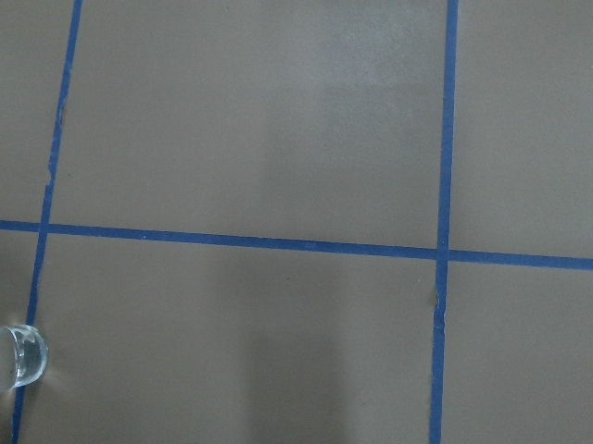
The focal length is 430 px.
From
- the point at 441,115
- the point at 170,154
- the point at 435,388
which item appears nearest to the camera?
the point at 435,388

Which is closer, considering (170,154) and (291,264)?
(291,264)

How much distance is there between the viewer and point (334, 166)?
0.42 metres

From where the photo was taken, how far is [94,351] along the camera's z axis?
0.42 metres

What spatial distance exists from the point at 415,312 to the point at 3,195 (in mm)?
443

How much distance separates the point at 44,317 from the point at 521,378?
46.0cm

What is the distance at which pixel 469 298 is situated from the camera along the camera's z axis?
386mm

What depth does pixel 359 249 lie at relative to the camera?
0.40m

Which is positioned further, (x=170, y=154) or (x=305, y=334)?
(x=170, y=154)

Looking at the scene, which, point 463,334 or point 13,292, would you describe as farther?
point 13,292

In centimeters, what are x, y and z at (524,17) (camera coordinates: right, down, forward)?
(21.8, -19.5, 40.9)

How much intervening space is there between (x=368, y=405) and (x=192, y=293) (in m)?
0.20

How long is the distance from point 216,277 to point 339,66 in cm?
24.3

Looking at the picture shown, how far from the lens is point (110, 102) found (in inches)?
17.92

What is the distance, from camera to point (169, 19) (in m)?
0.46

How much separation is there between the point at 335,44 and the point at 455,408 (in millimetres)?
361

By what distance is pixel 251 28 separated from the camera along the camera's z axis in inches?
17.47

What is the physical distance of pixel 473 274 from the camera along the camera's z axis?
1.273 feet

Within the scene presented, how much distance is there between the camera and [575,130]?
0.39 m

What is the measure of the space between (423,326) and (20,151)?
45.4cm

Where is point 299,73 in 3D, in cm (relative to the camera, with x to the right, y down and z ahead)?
(0.2, -14.8, 43.1)

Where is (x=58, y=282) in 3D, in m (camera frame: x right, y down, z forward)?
(-0.245, 0.064, 0.439)

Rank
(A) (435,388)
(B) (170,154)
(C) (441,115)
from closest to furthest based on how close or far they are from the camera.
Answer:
(A) (435,388)
(C) (441,115)
(B) (170,154)
